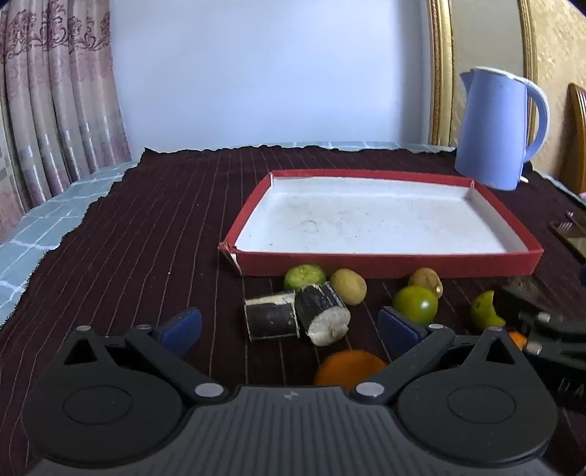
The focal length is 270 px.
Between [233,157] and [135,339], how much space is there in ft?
1.81

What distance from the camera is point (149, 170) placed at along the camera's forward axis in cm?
56.9

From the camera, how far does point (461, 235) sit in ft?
0.92

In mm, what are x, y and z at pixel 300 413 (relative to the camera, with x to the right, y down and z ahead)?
(2, 37, 52)

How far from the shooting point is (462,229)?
0.955 ft

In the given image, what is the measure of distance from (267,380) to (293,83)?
89.8 cm

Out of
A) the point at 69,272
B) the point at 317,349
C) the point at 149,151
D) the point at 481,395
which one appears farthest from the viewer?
the point at 149,151

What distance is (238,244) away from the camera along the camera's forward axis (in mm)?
260

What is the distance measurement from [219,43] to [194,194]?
0.71m

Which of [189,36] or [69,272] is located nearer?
[69,272]

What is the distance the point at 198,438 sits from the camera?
4.3 centimetres

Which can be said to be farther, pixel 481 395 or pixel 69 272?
pixel 69 272

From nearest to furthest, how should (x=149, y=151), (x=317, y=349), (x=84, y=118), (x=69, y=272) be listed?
(x=317, y=349), (x=69, y=272), (x=149, y=151), (x=84, y=118)

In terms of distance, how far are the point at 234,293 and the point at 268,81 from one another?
2.726 ft

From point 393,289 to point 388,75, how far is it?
0.81m

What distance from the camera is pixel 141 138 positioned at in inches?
38.94

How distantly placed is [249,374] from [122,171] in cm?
70.1

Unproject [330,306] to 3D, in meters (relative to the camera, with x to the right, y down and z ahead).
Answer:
(0.026, 0.041, 0.174)

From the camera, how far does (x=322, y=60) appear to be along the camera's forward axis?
0.75 m

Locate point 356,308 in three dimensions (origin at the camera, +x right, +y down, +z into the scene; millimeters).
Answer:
(52, 51, 210)

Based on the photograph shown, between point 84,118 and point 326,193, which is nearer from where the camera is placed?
point 326,193

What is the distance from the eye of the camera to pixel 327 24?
0.67 m

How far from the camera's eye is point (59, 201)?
501 millimetres
